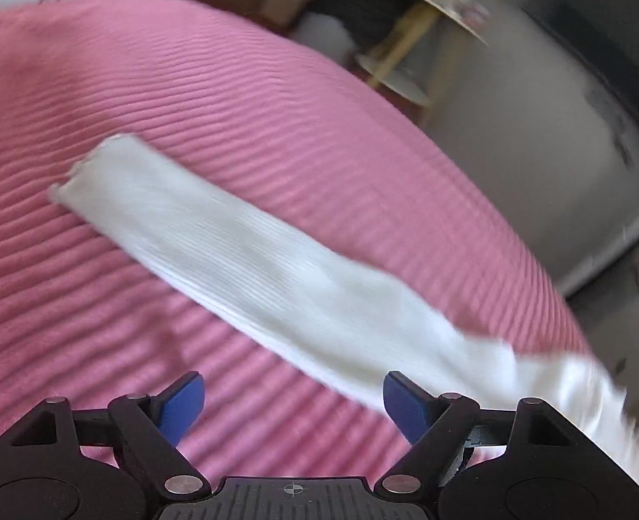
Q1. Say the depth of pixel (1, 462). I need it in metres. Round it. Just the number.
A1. 0.05

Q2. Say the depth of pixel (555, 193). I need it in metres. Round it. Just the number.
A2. 1.43

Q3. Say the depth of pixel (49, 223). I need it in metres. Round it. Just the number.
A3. 0.14

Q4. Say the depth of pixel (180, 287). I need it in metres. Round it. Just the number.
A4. 0.16

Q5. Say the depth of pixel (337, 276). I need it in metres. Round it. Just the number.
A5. 0.21

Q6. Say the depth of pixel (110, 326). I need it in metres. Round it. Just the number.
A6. 0.13

